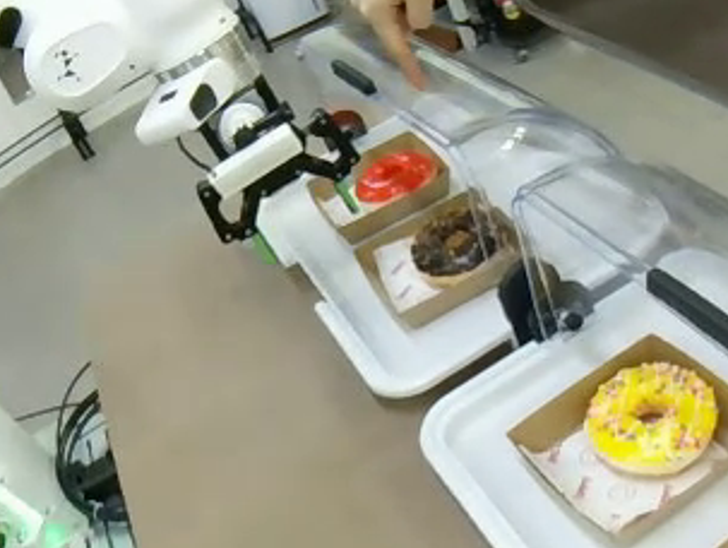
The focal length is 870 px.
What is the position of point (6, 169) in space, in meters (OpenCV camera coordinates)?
(-1.844, -0.578, 4.248)

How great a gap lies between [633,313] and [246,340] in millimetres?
400

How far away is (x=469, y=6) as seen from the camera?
11.156 feet

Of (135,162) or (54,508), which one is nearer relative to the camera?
(54,508)

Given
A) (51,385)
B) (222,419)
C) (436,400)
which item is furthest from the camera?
(51,385)

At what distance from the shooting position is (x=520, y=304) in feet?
2.29

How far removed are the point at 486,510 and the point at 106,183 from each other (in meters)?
3.37

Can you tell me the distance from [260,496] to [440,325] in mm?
220

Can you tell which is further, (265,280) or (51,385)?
(51,385)

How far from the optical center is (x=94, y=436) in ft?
3.52

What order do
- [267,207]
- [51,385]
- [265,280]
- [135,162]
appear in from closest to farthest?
[265,280], [267,207], [51,385], [135,162]

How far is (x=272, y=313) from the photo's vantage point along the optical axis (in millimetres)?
912

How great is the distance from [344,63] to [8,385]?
2.32 meters

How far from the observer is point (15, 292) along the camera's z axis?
3.25m

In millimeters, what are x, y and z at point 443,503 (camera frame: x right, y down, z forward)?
(59, 171, 635)

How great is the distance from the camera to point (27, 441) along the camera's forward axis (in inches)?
40.12

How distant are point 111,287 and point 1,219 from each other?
3.17 meters

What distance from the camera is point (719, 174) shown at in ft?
7.30

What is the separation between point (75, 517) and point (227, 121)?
21.83 inches

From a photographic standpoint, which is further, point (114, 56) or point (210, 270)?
point (210, 270)

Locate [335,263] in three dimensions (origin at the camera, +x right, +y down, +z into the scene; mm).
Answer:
(-31, -12, 924)

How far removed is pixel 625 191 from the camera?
54.9 cm

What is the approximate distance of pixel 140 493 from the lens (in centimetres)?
78.0
